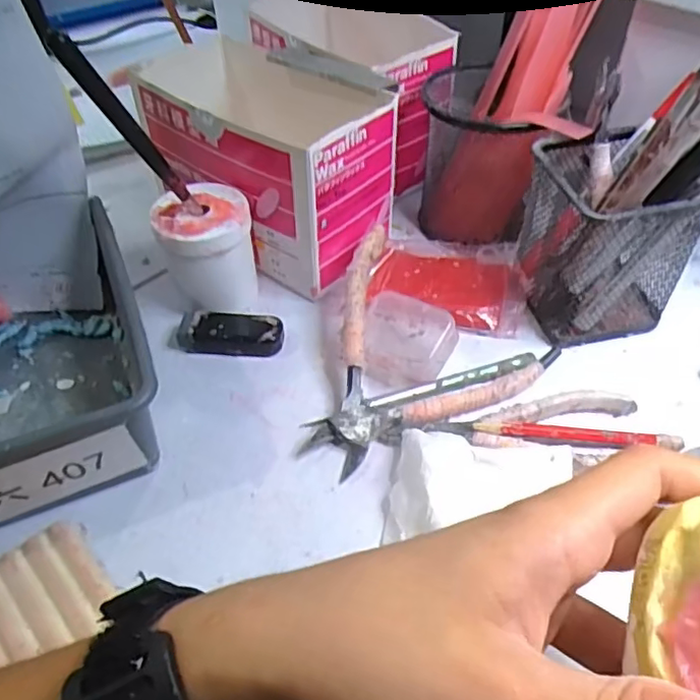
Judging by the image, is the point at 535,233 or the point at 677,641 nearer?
the point at 677,641

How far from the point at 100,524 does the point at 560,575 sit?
219 millimetres

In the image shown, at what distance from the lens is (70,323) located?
0.370 m

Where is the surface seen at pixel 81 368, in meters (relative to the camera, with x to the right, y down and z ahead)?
(-0.154, 0.011, 0.353)

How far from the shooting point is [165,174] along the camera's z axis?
0.312 m

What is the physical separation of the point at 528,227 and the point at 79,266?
278 mm

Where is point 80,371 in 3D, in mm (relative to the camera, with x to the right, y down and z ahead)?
(-154, 13, 352)

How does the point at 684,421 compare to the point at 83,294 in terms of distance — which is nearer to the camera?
the point at 684,421

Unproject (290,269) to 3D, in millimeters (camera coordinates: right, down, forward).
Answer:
(-38, -51, 392)

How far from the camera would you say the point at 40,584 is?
0.267 metres

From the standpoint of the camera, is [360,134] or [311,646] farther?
[360,134]

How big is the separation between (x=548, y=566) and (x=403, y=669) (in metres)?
0.046

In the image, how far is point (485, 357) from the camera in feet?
1.191

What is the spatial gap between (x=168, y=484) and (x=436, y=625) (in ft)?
0.621

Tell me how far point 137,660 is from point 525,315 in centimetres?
28.8

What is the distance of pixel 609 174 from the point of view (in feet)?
1.142

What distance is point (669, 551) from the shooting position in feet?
0.534

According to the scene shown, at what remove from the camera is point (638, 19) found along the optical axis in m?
0.356

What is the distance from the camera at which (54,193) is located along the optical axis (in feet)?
1.163

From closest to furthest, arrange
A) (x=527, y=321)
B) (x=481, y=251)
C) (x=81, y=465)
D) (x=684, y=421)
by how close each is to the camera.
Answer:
(x=81, y=465) → (x=684, y=421) → (x=527, y=321) → (x=481, y=251)

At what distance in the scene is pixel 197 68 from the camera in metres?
0.669

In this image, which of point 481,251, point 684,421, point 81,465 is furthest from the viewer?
point 481,251

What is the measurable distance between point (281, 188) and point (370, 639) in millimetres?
259
